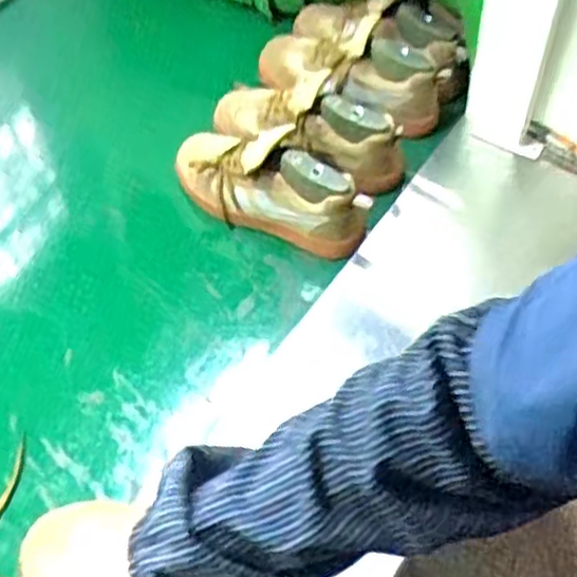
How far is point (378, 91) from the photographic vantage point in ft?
3.212

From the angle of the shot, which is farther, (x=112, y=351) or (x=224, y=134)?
(x=224, y=134)

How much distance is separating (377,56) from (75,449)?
587mm

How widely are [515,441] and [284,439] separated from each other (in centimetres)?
15.8

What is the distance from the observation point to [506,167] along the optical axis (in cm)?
103.5

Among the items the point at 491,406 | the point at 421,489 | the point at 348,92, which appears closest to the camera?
the point at 491,406

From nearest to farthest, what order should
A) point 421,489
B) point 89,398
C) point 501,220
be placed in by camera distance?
point 421,489, point 89,398, point 501,220

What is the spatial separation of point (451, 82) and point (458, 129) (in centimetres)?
8.5

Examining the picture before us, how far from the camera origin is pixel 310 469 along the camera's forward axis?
47.0cm

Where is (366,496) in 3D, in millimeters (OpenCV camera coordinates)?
(45, 119, 456)

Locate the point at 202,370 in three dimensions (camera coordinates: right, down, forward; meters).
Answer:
(-0.099, 0.093, 0.906)

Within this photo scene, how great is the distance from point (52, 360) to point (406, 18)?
1.987 ft

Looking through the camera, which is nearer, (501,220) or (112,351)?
(112,351)

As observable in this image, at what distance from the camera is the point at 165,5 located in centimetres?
125.3

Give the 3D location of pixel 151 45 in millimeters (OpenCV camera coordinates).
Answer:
(-235, -417, 1317)

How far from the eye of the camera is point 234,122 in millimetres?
1016

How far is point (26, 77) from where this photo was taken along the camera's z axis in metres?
1.447

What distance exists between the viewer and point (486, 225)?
3.918 feet

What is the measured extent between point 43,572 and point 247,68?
88.6 cm

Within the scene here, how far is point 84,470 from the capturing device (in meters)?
0.844

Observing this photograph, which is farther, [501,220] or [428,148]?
[501,220]

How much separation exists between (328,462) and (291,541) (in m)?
0.055

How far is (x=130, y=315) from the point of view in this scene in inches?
36.32
